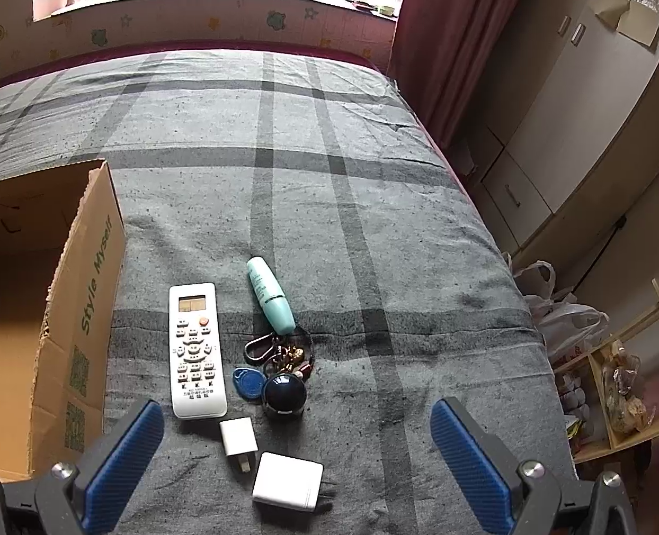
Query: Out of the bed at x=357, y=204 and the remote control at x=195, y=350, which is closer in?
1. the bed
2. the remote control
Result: 2.
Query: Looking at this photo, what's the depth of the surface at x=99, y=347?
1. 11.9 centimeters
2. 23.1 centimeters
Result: 2.
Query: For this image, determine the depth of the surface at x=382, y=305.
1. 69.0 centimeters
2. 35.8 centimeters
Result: 2.
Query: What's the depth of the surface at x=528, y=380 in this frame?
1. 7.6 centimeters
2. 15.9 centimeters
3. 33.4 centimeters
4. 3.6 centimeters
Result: 3.
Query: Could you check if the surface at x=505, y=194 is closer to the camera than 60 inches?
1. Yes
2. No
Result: 1.
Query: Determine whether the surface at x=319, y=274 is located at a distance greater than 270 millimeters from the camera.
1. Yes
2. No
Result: 1.
